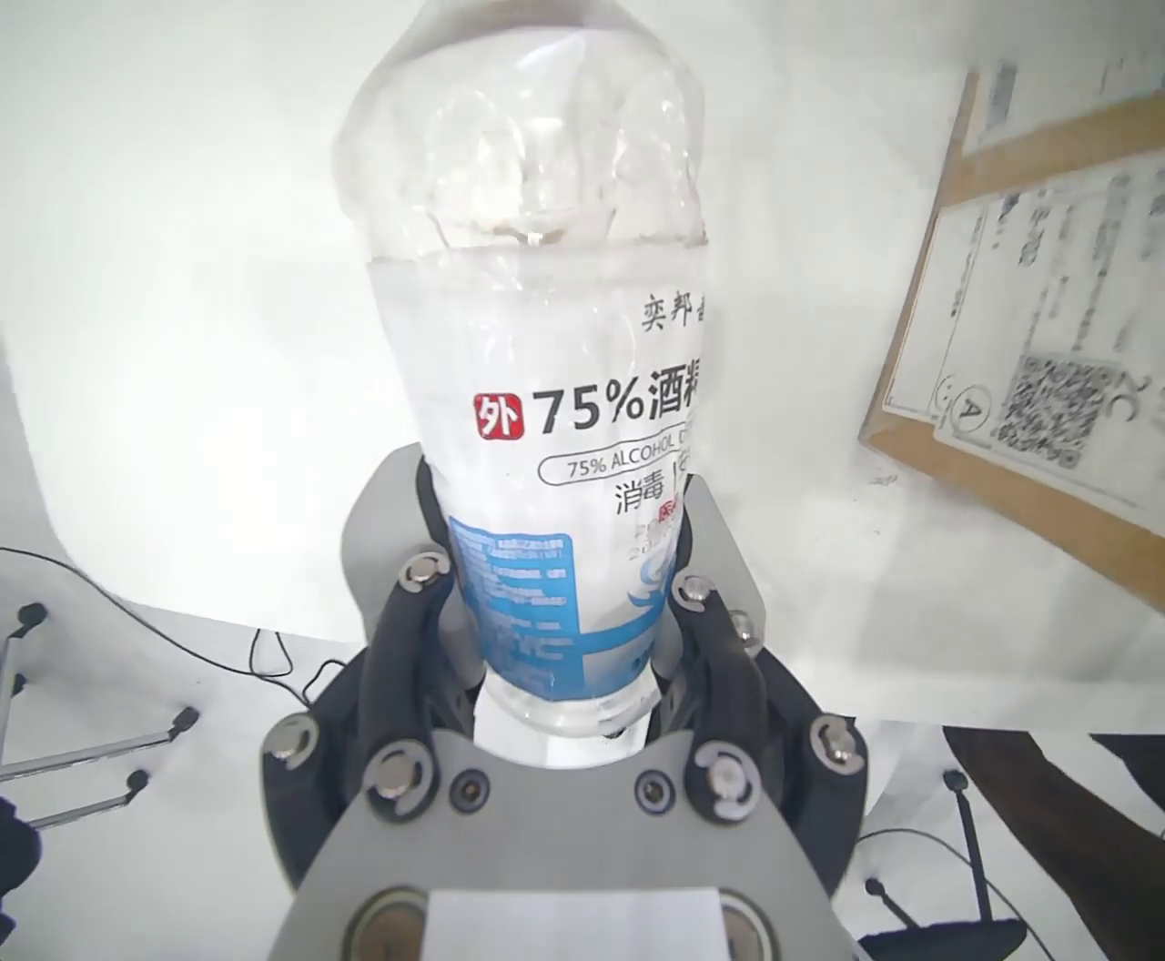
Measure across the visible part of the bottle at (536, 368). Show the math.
Real span ≈ 5.3 cm
Endpoints: (400, 368), (698, 368)
Apparent span = 698 - 400 = 298 px
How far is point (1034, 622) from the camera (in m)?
0.228
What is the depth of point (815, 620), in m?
0.230
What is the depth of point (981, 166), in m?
0.131
